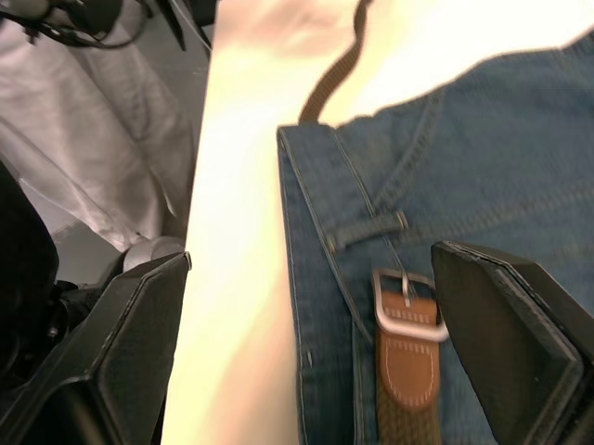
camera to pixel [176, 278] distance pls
9.3 cm.

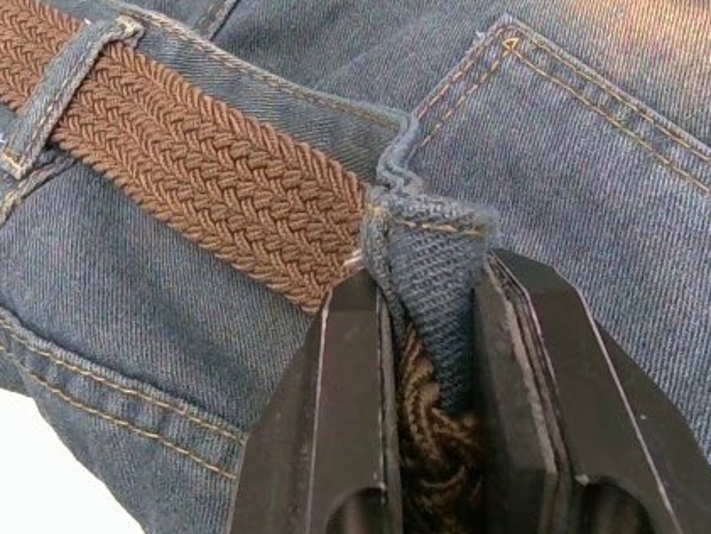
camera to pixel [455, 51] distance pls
13.9 cm.

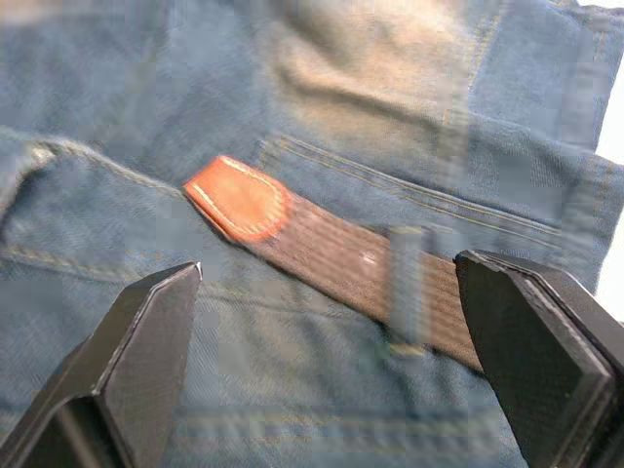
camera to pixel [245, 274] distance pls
14.1 cm.

